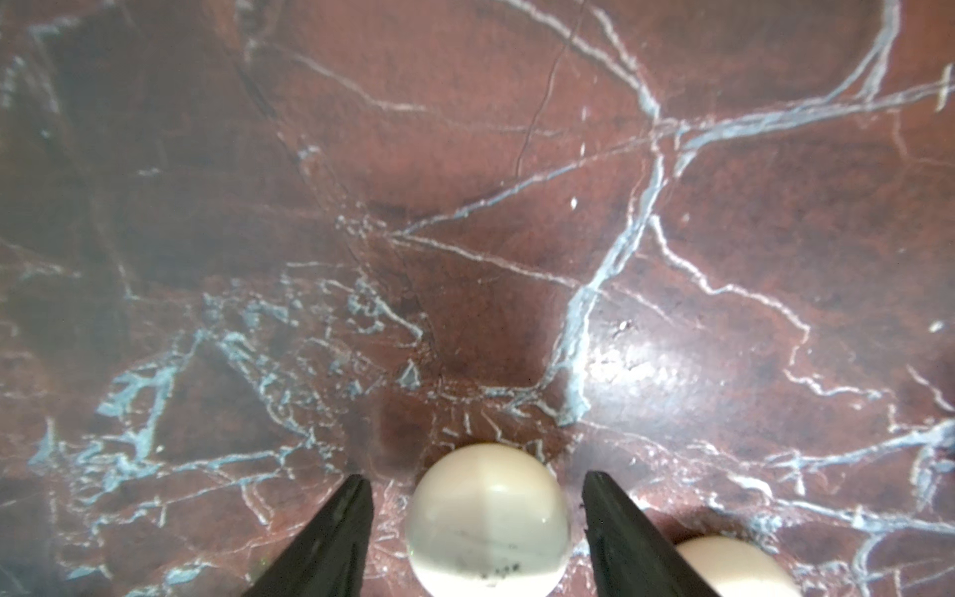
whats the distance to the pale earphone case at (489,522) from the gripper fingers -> 0.4in in a straight line.
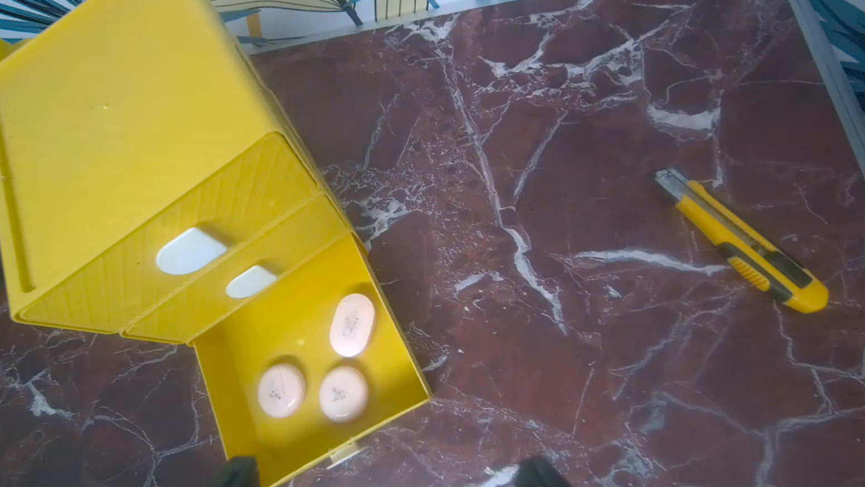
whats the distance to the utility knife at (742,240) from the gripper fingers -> 16.0in in a straight line.
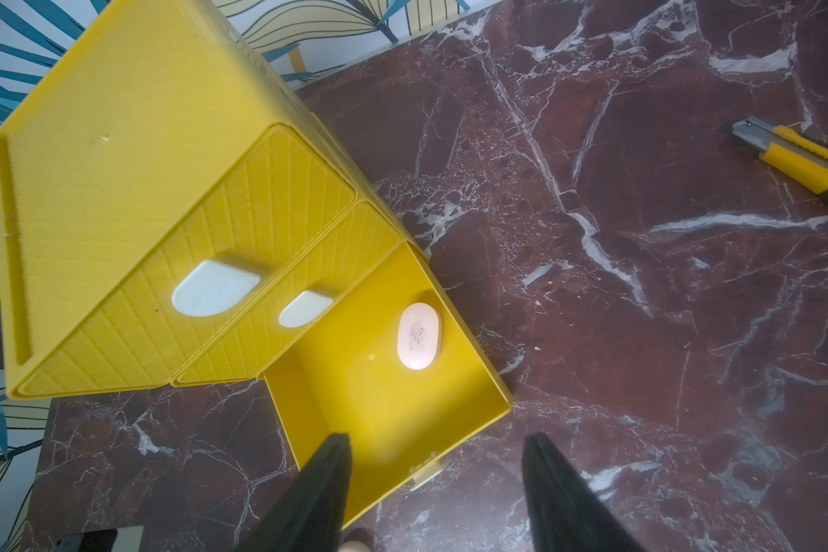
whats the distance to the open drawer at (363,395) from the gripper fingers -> 10.1in in a straight line.
